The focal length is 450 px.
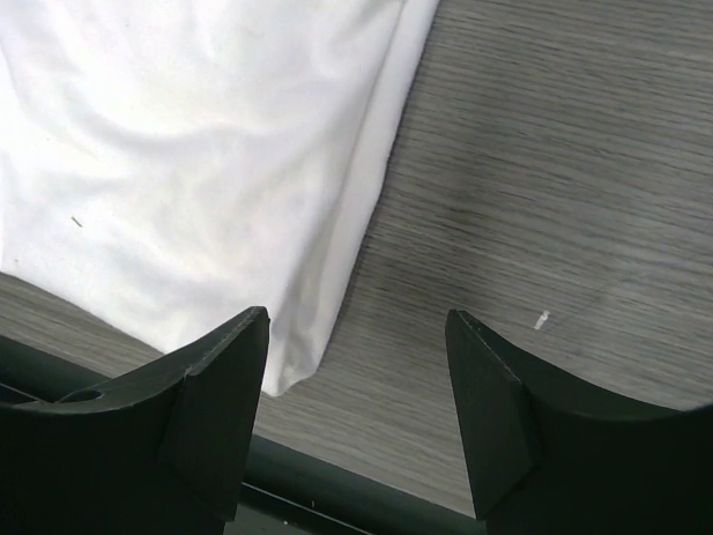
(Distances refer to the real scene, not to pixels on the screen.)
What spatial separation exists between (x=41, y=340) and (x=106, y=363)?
4.0cm

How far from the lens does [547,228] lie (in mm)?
172

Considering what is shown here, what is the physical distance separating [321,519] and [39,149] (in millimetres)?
215

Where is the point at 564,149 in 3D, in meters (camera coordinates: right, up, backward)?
(0.077, 0.044, -0.166)

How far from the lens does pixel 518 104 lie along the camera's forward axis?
0.548 feet

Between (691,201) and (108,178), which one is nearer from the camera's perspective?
(691,201)

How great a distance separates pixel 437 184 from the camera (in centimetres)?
17.9

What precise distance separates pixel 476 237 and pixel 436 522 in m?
0.132

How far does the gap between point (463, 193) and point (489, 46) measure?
0.179 feet

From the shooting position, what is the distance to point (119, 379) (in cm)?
8.8

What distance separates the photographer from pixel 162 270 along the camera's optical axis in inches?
7.57

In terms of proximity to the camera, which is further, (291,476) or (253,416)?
(291,476)

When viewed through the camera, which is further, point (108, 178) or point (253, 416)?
point (108, 178)

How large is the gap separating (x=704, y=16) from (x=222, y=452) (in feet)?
0.659

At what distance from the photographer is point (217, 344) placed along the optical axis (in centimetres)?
10.9

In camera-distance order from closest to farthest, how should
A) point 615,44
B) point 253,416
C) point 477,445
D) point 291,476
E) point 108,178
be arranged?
point 477,445 → point 253,416 → point 615,44 → point 108,178 → point 291,476

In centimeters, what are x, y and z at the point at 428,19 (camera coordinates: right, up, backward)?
(2.6, 8.9, -16.1)

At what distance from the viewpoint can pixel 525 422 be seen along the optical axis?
0.078 meters

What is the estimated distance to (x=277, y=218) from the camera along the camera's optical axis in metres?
0.176

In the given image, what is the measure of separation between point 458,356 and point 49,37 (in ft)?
0.660

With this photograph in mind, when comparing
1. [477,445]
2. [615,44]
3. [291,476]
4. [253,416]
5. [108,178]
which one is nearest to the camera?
[477,445]

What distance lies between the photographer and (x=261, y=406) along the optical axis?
21.5cm

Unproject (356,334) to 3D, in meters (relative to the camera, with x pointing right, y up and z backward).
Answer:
(0.000, -0.029, -0.197)
